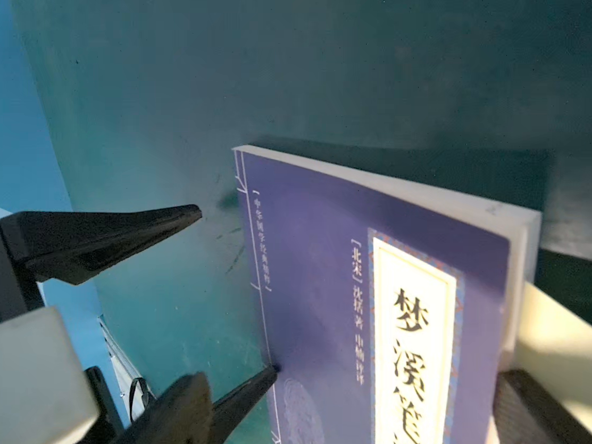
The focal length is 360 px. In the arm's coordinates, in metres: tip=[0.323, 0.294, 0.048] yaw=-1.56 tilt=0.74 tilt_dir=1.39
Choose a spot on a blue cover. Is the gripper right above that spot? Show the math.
Blue cover: at (323, 216)
Where the gripper would land: (410, 357)
Gap right in the picture ≈ -0.041 m
Gap up in the picture ≈ 0.032 m
Picture right, in the arm's axes = (cos(yaw), sin(yaw)) = (cos(-1.56), sin(-1.56)) = (0.011, -1.000)
Picture up, in the arm's axes = (-sin(yaw), cos(yaw)) = (1.000, 0.011)
Move = gap right × picture right + gap up × picture up = -0.041 × (0.011, -1.000) + 0.032 × (1.000, 0.011) = (0.032, 0.041) m
Goal = tip + move = (0.323, 0.294) + (0.032, 0.041) = (0.355, 0.335) m
Distance to move = √(0.032² + 0.041²) = 0.052 m
Lined up (within 0.02 m)? 0.052 ≥ 0.02, so no
